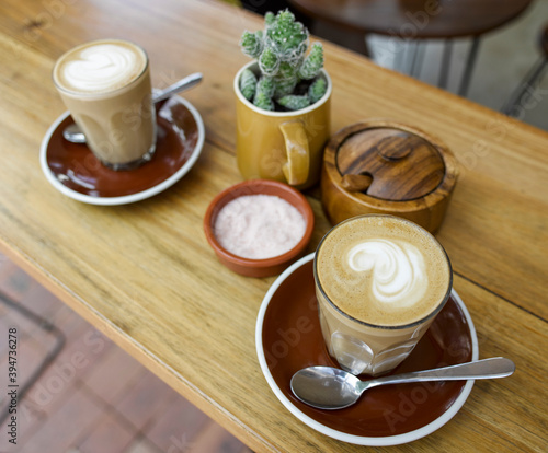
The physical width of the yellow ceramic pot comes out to 0.09 m.
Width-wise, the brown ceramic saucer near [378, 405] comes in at 0.14 m.
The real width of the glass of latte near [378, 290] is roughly 0.08 m.
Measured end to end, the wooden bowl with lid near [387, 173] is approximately 0.09 m.
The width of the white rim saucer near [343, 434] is 0.13 m.
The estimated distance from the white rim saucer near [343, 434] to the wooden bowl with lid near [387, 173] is 0.18 m.
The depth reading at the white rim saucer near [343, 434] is 0.45 m.
